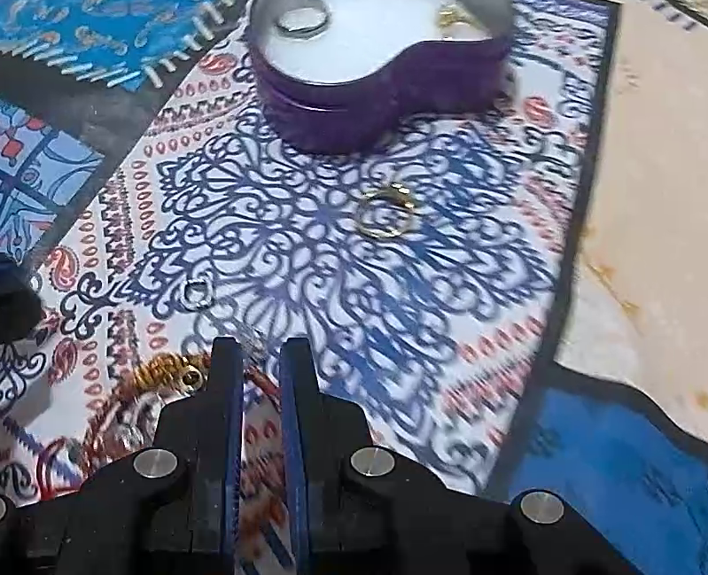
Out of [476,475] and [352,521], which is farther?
[476,475]

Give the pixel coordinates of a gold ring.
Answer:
(387, 210)

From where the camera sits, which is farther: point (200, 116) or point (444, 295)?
point (200, 116)

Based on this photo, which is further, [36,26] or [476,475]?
[36,26]

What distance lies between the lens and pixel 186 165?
0.645 ft

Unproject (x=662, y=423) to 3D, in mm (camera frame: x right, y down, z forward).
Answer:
(89, 40, 136)

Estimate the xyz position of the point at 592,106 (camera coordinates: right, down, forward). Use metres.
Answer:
(0.101, -0.069, 0.202)

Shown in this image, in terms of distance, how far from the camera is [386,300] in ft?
0.520

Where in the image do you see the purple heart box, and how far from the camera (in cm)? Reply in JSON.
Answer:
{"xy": [382, 78], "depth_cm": 16.5}

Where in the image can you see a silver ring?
(300, 18)

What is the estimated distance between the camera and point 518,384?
0.143 metres

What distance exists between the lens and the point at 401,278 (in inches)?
6.34

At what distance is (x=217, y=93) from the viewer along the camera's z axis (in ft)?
0.701

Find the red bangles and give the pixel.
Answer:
[121,396]

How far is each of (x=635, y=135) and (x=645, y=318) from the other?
3.18 inches

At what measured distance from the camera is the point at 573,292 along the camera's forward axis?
15.6cm

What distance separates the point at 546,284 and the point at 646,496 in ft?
0.223

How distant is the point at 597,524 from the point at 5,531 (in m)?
0.125

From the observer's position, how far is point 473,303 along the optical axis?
0.506ft

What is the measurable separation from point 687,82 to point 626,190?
0.283 ft

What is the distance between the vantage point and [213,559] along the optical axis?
68 mm
